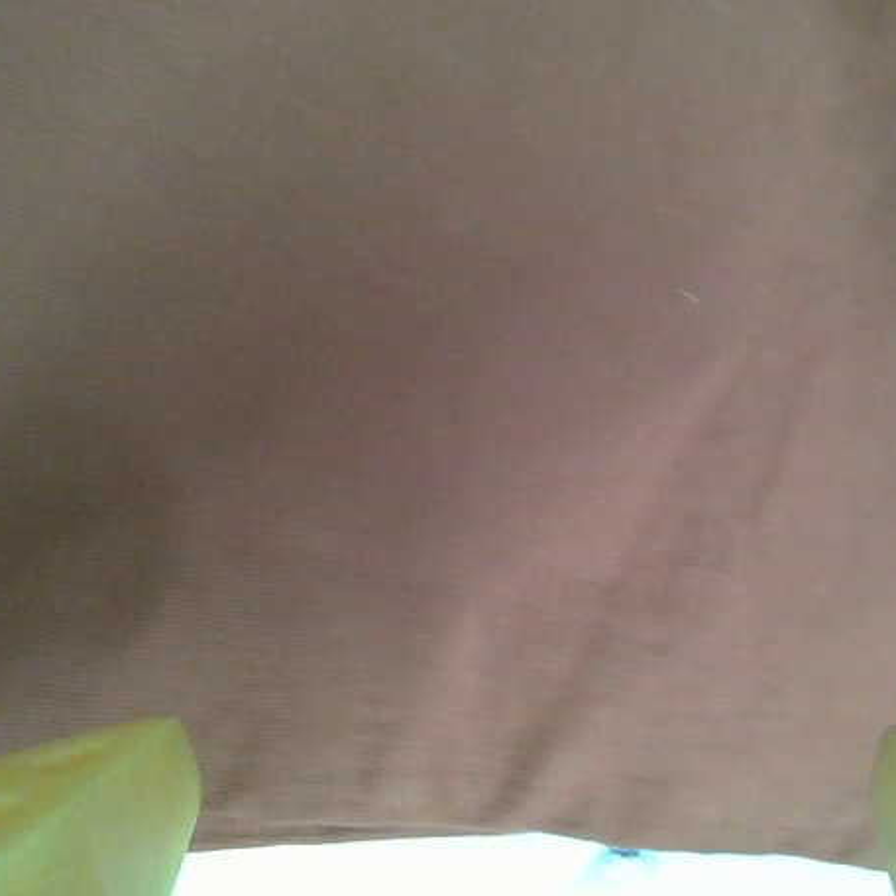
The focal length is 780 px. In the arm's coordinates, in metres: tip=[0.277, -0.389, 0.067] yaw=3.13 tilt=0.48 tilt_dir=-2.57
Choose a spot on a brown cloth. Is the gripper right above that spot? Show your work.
Brown cloth: at (557, 413)
Spot straight below the gripper: (423, 617)
Error right in the image ≈ 0.025 m
Error up in the image ≈ 0.036 m
Image right, in the arm's axes = (cos(yaw), sin(yaw)) = (cos(3.13), sin(3.13)) = (-1.000, 0.012)
Image up, in the arm's axes = (-sin(yaw), cos(yaw)) = (-0.012, -1.000)
Move = error right × image right + error up × image up = 0.025 × (-1.000, 0.012) + 0.036 × (-0.012, -1.000) = (-0.025, -0.036) m
New position = tip + move = (0.277, -0.389) + (-0.025, -0.036) = (0.252, -0.425) m
Distance to move = √((-0.025)² + (-0.036)²) = 0.044 m
Lined up (within 0.02 m)? 0.044 ≥ 0.02, so no
